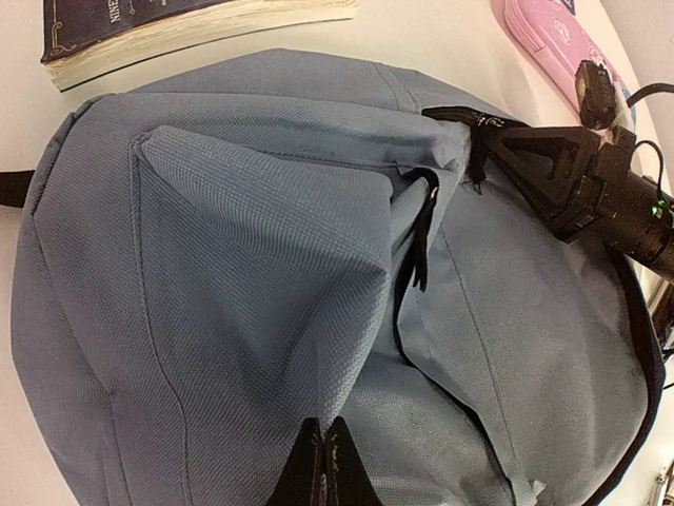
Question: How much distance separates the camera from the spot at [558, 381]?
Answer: 20.5 centimetres

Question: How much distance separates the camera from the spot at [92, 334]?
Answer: 13.8 centimetres

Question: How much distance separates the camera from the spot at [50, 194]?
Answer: 14.1 centimetres

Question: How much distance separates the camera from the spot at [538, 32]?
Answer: 25.8 centimetres

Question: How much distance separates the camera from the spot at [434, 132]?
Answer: 20.3 centimetres

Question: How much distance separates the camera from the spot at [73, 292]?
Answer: 14.0 centimetres

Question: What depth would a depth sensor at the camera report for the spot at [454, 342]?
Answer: 19.8 centimetres

